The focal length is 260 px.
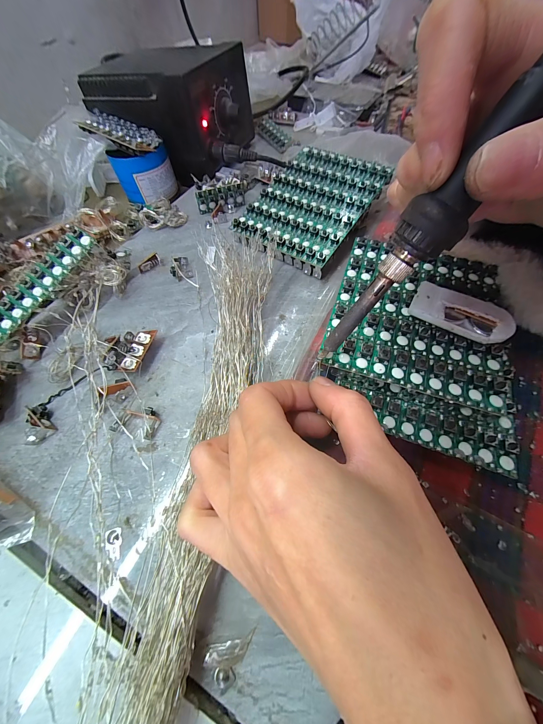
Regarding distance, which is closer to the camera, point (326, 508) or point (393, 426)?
point (326, 508)

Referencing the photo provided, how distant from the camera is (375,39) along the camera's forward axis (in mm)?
413

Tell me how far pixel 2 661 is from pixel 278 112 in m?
0.54

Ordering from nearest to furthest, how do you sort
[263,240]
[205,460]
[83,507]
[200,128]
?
[205,460] < [83,507] < [263,240] < [200,128]

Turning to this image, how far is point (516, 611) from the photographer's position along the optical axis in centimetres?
11.4

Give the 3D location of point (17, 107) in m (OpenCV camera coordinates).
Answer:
(-0.300, -0.300, 0.307)

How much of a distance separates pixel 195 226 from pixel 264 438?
0.24 meters

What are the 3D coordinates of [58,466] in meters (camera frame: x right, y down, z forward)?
(-0.122, 0.060, 0.149)

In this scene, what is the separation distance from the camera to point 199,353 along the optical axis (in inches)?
7.25

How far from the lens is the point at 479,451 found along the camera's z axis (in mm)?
133

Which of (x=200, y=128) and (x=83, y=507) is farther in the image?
(x=200, y=128)

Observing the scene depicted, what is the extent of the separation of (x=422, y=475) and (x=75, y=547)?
0.18m

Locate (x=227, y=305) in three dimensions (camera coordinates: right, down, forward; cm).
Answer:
(-3.0, -3.8, 17.4)

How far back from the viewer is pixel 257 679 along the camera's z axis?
0.11 metres

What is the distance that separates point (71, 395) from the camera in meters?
0.17

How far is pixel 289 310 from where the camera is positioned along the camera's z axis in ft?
0.66

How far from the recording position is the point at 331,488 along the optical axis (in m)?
0.07

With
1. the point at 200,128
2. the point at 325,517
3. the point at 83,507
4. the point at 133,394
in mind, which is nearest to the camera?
the point at 325,517

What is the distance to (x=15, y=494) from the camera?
5.52 inches

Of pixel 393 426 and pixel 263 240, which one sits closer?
pixel 393 426

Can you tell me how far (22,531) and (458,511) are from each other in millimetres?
220

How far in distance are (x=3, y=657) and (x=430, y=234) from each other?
238mm

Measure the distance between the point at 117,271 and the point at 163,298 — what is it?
0.118ft
